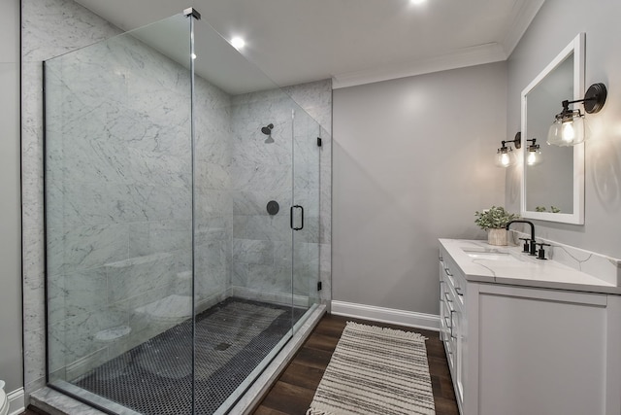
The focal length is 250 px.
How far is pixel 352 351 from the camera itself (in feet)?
6.89

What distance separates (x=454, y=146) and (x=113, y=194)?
9.56 ft

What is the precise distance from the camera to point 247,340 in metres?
2.13

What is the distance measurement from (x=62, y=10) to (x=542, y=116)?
3.20 m

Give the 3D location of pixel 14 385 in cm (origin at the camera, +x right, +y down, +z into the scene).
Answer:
(-168, 101, 142)

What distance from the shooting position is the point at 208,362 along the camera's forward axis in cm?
182

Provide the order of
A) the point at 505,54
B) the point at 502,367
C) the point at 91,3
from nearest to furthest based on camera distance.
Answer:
1. the point at 502,367
2. the point at 91,3
3. the point at 505,54

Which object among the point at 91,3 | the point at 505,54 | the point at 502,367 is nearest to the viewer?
the point at 502,367

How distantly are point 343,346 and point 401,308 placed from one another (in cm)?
79

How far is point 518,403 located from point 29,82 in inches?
122

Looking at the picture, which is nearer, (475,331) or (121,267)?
(475,331)

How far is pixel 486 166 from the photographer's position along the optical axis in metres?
2.32

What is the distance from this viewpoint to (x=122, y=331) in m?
1.81

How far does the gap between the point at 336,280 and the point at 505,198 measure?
5.98ft

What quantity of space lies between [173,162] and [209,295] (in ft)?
4.14

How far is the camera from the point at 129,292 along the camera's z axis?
1874mm

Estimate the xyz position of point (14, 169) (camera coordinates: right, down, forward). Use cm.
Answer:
(-169, -22, 143)

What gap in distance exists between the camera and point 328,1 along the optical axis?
67.0 inches

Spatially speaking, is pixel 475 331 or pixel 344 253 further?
pixel 344 253

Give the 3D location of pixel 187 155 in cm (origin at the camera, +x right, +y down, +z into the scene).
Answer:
(-91, -39, 185)

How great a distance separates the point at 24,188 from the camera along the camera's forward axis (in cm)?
148

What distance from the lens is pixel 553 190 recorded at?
1.53m
